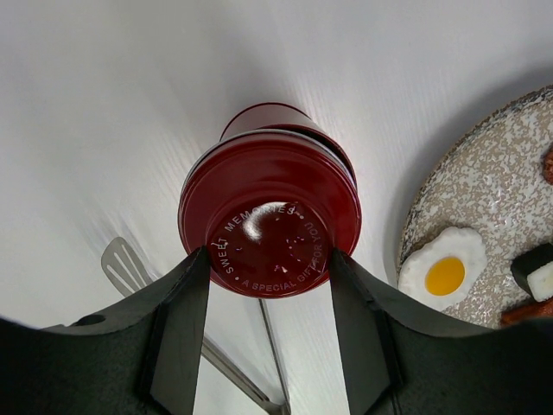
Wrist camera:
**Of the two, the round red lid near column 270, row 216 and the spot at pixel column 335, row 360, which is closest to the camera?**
The round red lid near column 270, row 216 is closer.

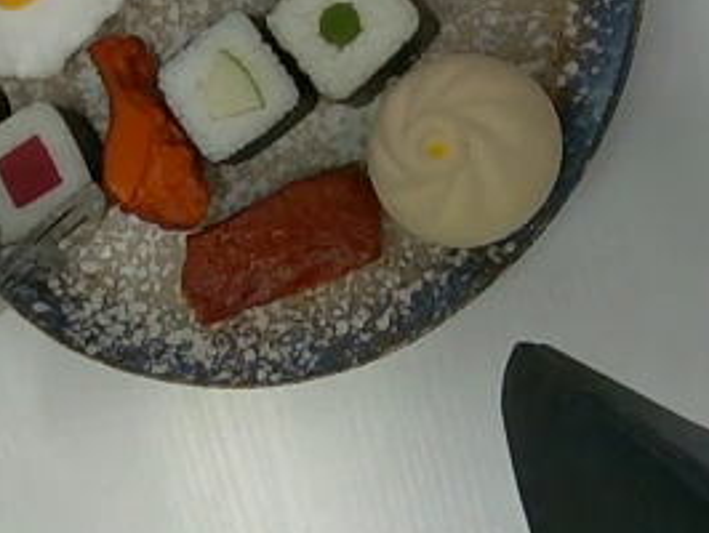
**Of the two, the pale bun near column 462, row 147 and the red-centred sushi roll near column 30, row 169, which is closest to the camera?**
The pale bun is closer.

